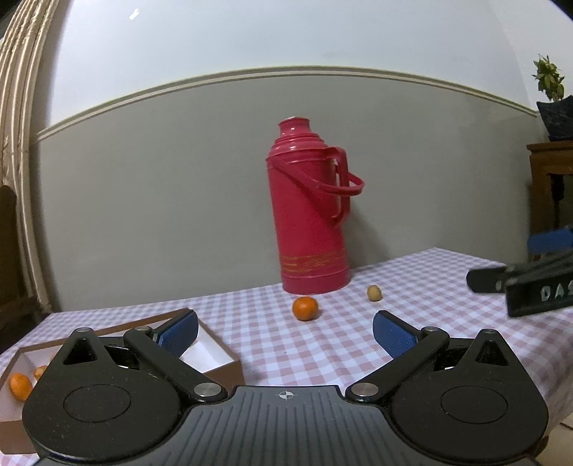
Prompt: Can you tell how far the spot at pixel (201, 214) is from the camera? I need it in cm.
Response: 62.4 cm

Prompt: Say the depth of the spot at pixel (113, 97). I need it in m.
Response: 0.556 m

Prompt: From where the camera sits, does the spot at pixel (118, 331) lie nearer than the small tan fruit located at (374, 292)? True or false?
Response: true

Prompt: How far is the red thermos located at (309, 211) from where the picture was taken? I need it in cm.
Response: 50.7 cm

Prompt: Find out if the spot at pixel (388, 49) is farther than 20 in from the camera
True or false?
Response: true

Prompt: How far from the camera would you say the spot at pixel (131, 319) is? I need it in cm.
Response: 48.9 cm

